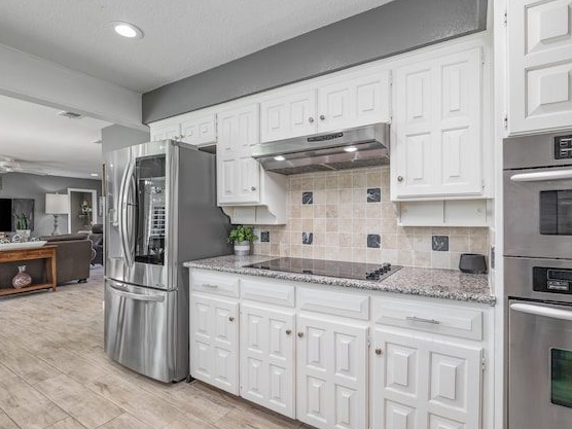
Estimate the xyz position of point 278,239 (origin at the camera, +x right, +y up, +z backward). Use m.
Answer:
(-0.06, -0.21, -2.77)

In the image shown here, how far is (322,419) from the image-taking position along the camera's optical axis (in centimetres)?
177

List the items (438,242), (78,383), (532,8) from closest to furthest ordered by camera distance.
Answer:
(532,8)
(438,242)
(78,383)

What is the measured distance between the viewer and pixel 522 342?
121 centimetres

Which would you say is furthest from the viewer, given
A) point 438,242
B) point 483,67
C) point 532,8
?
point 438,242

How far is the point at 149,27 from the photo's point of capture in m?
2.16

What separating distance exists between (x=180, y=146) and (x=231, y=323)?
1331mm

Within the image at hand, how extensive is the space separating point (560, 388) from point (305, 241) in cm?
176

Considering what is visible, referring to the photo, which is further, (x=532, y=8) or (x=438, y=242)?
(x=438, y=242)

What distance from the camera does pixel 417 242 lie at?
212cm

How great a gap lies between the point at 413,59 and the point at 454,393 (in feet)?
5.83

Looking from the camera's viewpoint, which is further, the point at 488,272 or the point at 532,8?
the point at 488,272

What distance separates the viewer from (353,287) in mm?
1665

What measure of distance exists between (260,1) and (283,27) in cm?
29

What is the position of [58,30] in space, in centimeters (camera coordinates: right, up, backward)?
(-150, 122, -220)

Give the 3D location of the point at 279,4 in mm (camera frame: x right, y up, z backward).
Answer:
(-37, 1252, -1918)

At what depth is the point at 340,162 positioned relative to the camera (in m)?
2.13

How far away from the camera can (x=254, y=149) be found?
230 centimetres

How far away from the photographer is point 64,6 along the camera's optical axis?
77.4 inches

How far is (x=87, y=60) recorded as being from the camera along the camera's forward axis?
2622 millimetres

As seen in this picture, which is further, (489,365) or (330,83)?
(330,83)

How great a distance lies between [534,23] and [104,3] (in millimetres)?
2204

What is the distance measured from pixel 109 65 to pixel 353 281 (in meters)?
2.61
